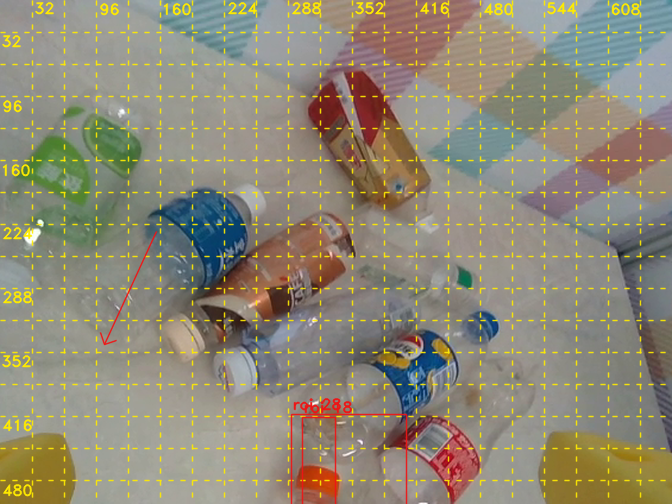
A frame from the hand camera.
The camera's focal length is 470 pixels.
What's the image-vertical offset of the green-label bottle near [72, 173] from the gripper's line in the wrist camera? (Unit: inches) That's 0.2 inches up, gripper frame.
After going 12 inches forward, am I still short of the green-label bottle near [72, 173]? No.
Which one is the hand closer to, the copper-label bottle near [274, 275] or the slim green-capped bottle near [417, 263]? I'd say the copper-label bottle.
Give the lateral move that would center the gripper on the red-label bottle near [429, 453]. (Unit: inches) Just about 3.7 inches to the right.
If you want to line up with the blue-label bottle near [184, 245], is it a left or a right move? My answer: left.
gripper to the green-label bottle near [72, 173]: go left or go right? Left for the green-label bottle near [72, 173].
